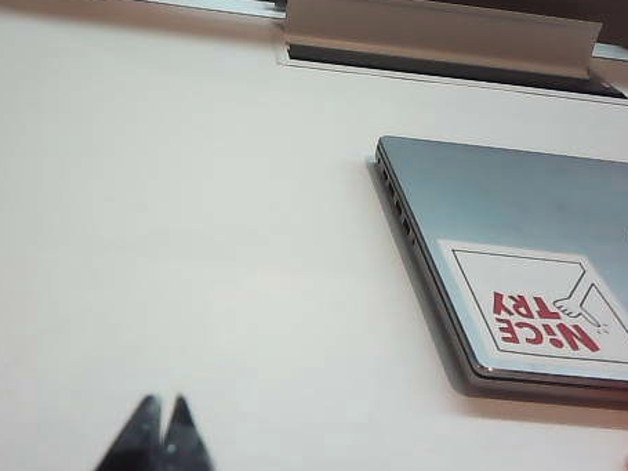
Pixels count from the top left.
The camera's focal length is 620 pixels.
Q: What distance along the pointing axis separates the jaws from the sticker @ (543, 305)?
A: around 19.7 cm
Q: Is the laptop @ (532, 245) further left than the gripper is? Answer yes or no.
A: no
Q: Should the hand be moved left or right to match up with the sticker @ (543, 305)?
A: right
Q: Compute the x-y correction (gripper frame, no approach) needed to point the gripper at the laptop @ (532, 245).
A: right: 19.5 cm, down: 14.8 cm
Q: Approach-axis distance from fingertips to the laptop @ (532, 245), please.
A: around 25.3 cm
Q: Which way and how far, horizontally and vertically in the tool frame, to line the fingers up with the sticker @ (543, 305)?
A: right: 17.7 cm, down: 14.8 cm
